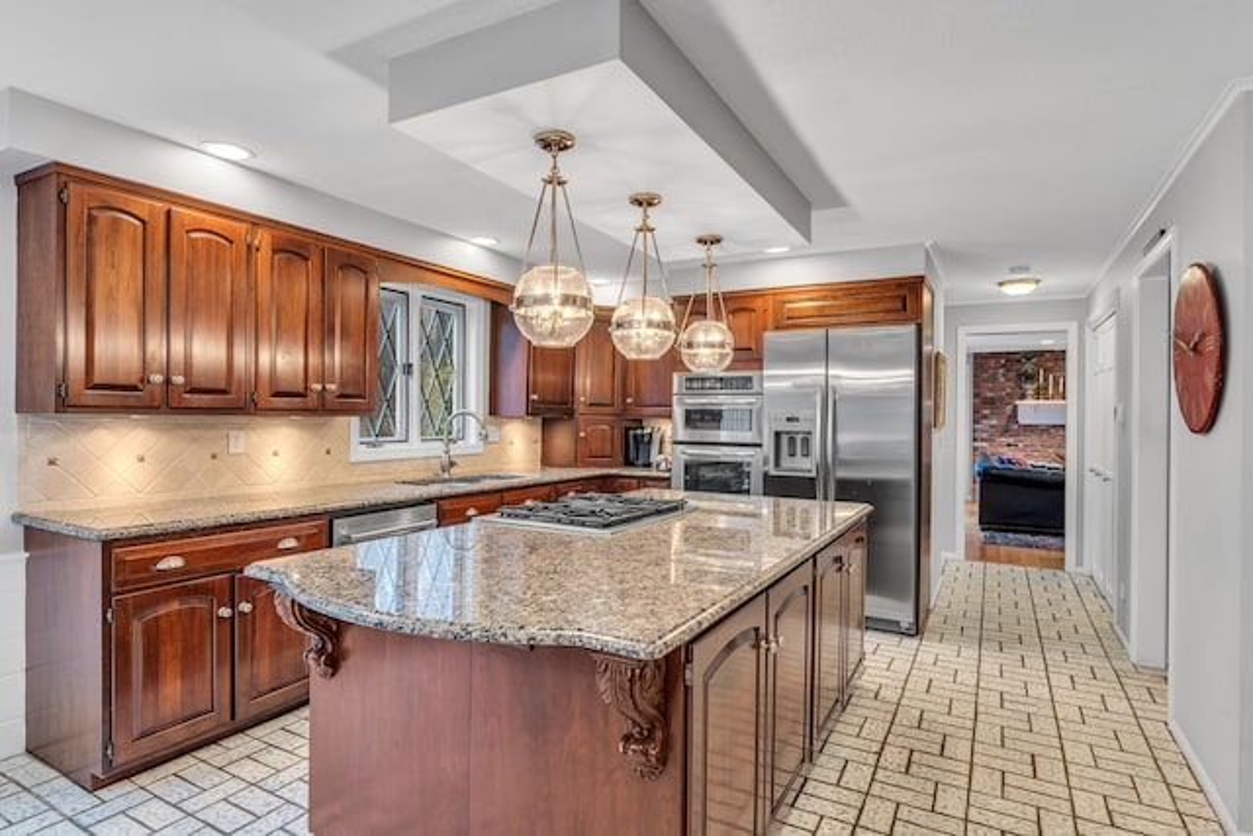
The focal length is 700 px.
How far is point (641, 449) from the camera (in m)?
5.637
